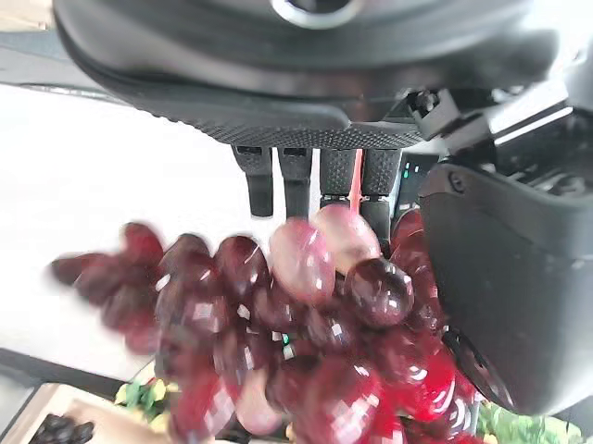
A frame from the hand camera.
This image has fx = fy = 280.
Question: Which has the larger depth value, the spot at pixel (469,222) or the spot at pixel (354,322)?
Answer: My answer is the spot at pixel (354,322).

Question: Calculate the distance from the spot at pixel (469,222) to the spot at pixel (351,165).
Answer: Estimated: 2.9 in.

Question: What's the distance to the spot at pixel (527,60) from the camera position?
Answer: Roughly 1.7 in from the viewpoint.

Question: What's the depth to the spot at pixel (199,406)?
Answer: I'd estimate 3.5 in.

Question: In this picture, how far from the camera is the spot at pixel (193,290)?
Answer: About 3.7 in from the camera.

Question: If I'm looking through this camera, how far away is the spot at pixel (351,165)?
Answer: 5.1 in, roughly.

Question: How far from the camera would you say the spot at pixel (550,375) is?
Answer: 2.5 in from the camera.

